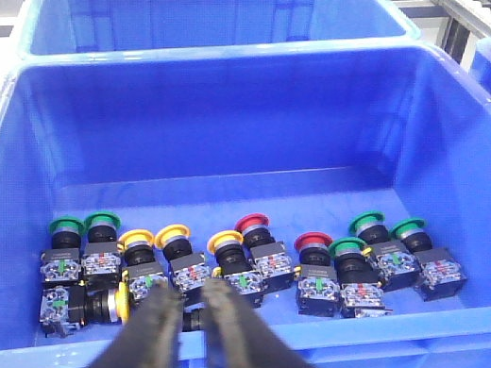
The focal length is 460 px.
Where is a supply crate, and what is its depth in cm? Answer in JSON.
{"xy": [55, 25], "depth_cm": 61.8}
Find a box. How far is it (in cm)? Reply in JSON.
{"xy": [312, 139], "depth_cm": 54.3}
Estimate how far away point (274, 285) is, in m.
0.445
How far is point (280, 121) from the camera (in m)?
0.520
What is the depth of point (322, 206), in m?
0.534
